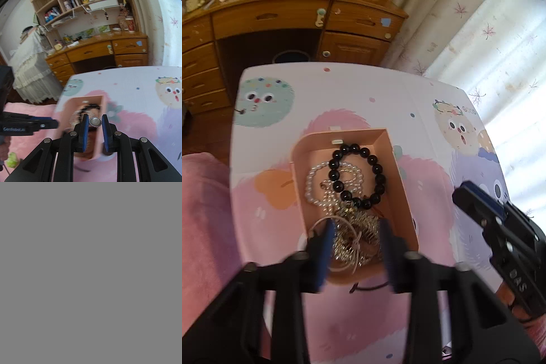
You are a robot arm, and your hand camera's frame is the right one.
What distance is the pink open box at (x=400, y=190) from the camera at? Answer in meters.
~0.216 meters
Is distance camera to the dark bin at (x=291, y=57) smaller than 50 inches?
yes
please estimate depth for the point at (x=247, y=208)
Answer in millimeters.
~184 millimeters
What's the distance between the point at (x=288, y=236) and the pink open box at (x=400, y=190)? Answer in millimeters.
~156 millimeters
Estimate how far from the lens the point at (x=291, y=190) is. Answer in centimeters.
~21.2 centimeters
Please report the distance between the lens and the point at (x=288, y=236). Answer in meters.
~0.194 meters
